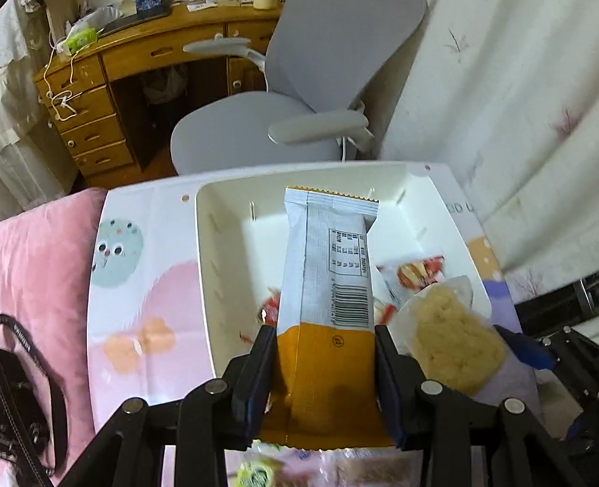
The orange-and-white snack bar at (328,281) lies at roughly 4.4 inches from the camera.
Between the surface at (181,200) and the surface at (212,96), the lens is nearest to the surface at (181,200).
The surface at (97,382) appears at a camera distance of 10.8 inches.
